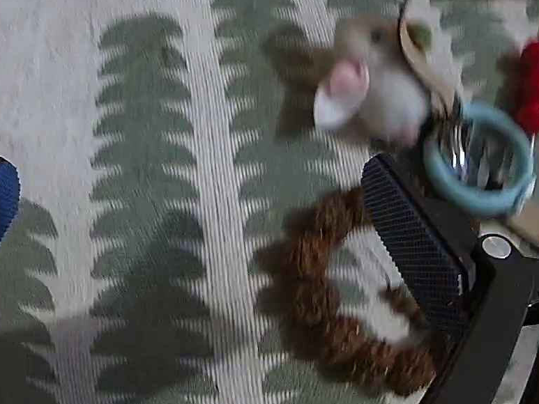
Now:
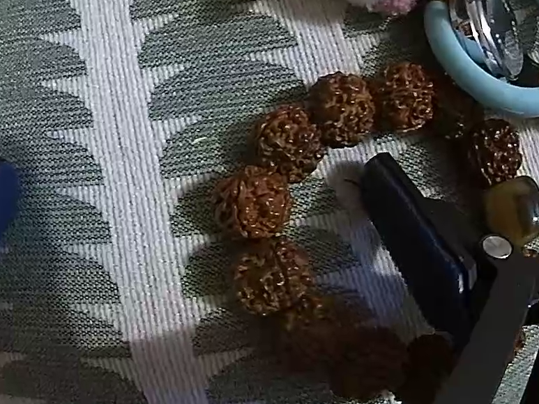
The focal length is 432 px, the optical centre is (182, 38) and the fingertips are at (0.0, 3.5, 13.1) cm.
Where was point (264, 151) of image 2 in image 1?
[317, 224]
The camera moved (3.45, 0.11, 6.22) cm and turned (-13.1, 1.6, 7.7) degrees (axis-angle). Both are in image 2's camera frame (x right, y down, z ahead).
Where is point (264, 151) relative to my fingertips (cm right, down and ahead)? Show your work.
Same point in image 1: (317, 224)
Lens distortion: too large to triangulate
Estimated depth ≈ 9.9 cm
Right of the camera ≈ 2.0 cm
Down from the camera ≈ 2.7 cm
Offset = (right, down, depth) - fingertips = (2.0, 2.7, 9.9) - (0.0, 3.5, 13.1) = (2.0, -0.8, -3.2) cm
Between the fingers? maybe
